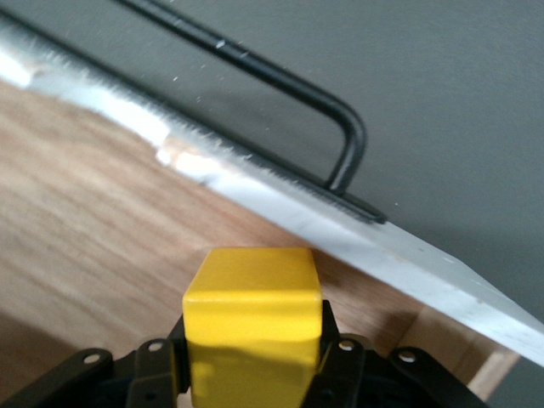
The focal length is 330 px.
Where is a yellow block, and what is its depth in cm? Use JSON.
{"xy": [252, 299], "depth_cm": 11.6}
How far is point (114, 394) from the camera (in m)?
0.104
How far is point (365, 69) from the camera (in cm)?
25.4
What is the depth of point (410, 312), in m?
0.169
